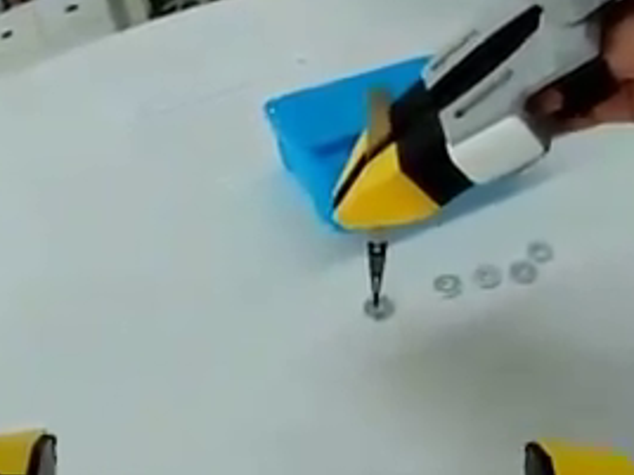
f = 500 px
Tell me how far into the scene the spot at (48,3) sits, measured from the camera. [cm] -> Maybe 206.6 cm.
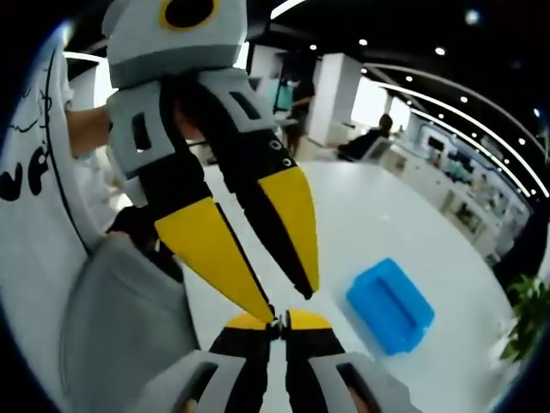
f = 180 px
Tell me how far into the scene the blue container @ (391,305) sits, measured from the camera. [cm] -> Maybe 28.5 cm.
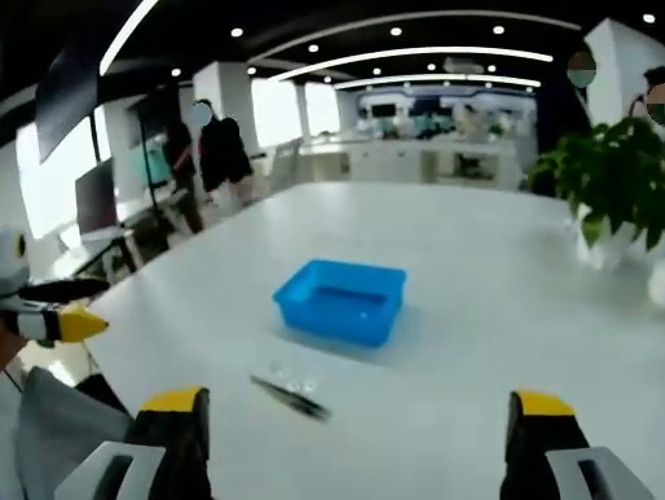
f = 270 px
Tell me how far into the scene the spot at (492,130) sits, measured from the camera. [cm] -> Maybe 383.7 cm.
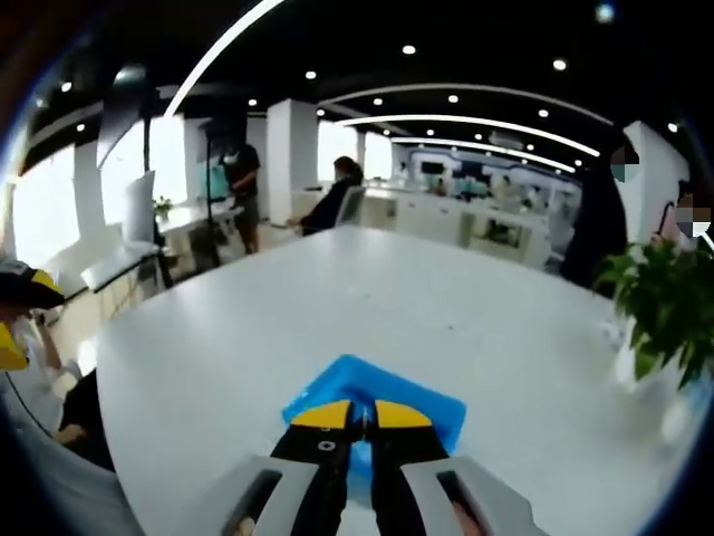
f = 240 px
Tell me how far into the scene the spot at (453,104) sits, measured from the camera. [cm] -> Maybe 299.1 cm.
